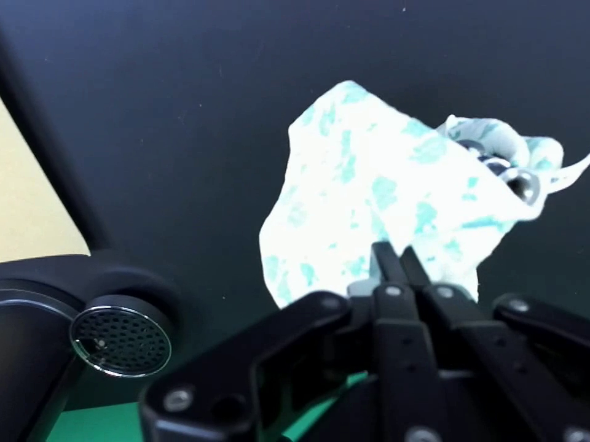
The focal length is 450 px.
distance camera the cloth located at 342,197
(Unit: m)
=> 0.178 m
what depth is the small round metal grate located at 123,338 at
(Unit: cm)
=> 41.4 cm
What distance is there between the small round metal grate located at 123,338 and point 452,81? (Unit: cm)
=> 35.0 cm
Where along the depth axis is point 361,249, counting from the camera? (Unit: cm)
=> 16.7 cm
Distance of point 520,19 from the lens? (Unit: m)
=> 0.287 m
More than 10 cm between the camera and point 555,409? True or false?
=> false
